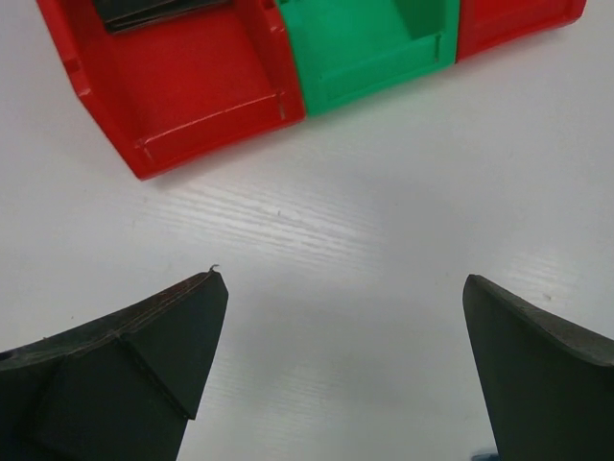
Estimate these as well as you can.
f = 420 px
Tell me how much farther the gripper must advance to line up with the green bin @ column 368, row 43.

24.3 centimeters

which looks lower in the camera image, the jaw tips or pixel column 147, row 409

pixel column 147, row 409

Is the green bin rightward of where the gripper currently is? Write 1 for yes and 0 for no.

1

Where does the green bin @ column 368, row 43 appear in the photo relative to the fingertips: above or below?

above

